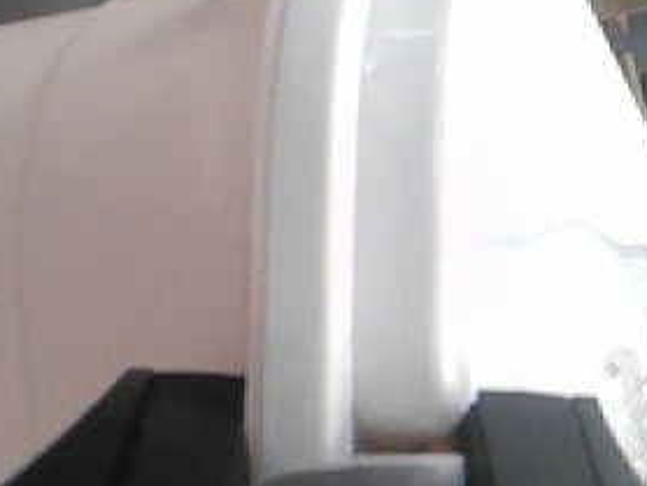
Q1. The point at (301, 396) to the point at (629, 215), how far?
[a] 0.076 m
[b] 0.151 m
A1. [b]

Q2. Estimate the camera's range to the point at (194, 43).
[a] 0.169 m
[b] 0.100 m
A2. [a]

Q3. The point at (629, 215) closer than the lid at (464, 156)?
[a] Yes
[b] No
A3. [b]

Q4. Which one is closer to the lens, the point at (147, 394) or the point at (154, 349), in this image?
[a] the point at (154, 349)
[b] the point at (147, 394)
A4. [b]

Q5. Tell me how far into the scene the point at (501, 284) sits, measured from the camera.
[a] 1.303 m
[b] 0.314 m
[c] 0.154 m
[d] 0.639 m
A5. [c]

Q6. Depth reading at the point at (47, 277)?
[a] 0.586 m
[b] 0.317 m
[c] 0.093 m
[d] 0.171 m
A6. [d]

